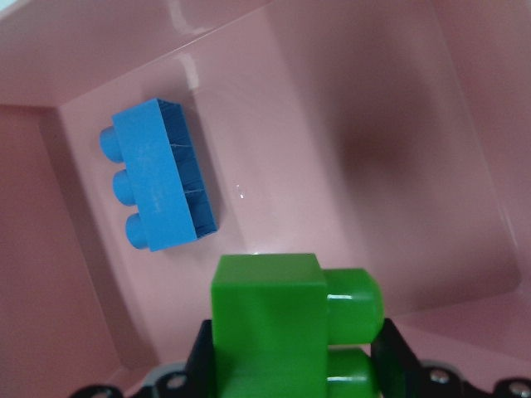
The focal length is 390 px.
The blue block has a width of 5.9 cm.
Judging from the image, the blue block is about 9.3 cm long.
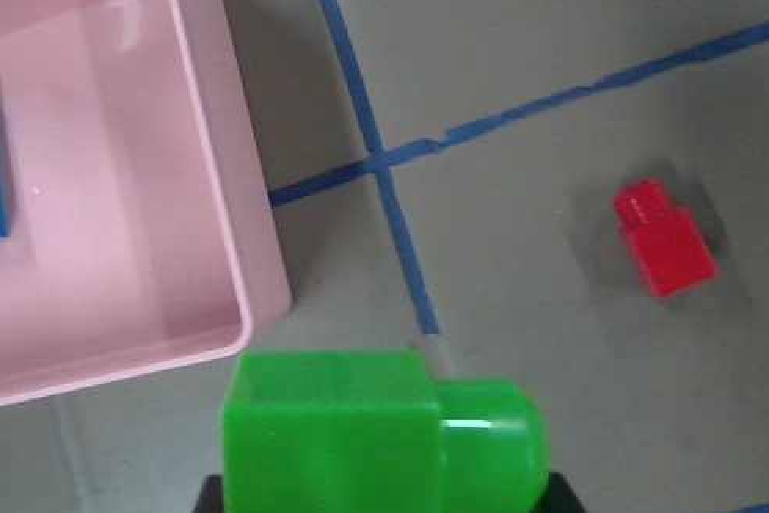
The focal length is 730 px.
The red block at column 661, row 237 has a width of 3.3 cm.
Judging from the image, the red block at column 661, row 237 is about 5.8 cm long.
